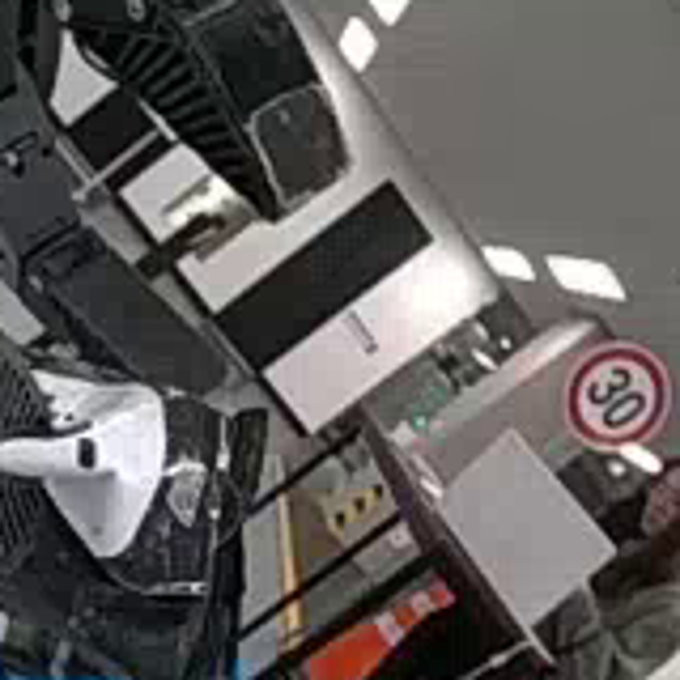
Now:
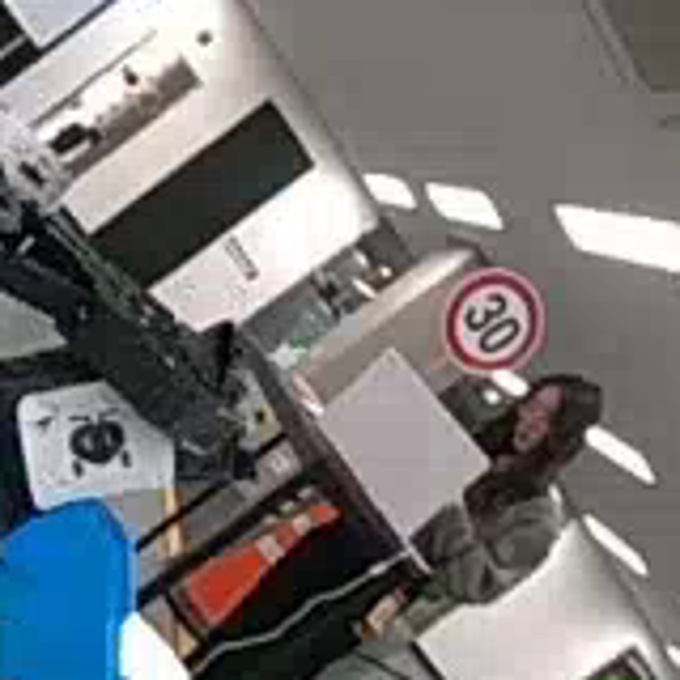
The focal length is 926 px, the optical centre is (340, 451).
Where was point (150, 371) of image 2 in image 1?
moved
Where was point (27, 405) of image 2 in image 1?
moved
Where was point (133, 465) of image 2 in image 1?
moved
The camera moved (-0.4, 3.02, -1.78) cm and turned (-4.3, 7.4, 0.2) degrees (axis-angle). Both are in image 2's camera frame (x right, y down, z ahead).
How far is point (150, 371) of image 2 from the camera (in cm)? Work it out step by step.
Match in image 1: it moved, so can't triangulate
Estimated depth ~ 37.4 cm
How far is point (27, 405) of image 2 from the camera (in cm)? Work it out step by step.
Match in image 1: it moved, so can't triangulate
Estimated depth ~ 37.7 cm
